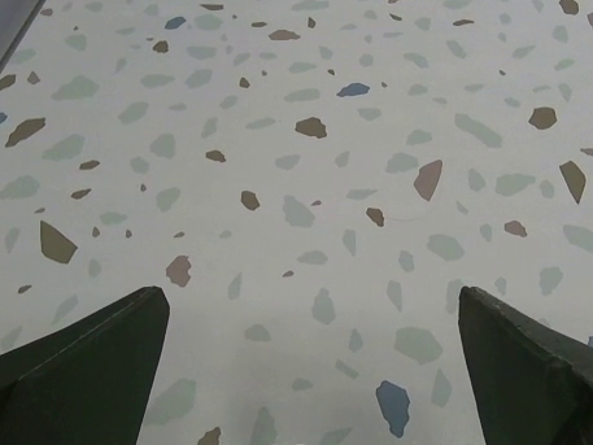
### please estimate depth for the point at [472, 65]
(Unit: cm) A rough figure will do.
Its depth is about 30 cm.

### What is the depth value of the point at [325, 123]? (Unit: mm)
288 mm, roughly.

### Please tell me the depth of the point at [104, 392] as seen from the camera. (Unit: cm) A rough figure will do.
Around 11 cm.

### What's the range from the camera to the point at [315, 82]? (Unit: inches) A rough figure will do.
The camera is 12 in from the point at [315, 82].

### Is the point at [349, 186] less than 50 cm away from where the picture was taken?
Yep

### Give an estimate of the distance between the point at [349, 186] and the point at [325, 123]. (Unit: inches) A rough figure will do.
Around 2 in.

